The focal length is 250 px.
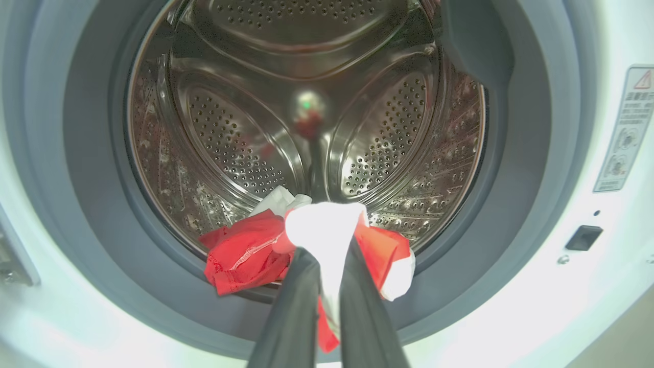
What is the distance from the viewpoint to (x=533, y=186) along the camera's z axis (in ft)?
0.520

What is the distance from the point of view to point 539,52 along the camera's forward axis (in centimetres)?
12.0

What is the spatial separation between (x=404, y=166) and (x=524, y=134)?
370 mm

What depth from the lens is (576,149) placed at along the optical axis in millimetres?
142

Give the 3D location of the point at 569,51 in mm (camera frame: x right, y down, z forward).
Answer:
(119, -61, 115)

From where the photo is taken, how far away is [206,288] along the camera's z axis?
23.1 centimetres

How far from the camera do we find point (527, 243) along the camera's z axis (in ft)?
0.568

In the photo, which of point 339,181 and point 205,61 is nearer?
point 205,61

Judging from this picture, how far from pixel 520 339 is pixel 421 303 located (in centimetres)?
9.7

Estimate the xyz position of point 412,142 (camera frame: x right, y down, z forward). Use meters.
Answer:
(0.173, -0.069, 0.508)

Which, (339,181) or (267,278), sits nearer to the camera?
(267,278)

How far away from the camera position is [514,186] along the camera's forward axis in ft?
0.571

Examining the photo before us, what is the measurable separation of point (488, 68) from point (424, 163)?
35.0cm

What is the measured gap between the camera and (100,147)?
0.148 m

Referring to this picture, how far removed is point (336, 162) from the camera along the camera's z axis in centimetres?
51.2

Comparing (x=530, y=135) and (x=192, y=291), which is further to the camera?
(x=192, y=291)

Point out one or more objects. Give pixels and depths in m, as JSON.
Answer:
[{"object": "perforated steel drum", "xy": [306, 102], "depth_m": 0.451}]

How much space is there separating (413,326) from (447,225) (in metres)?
0.099
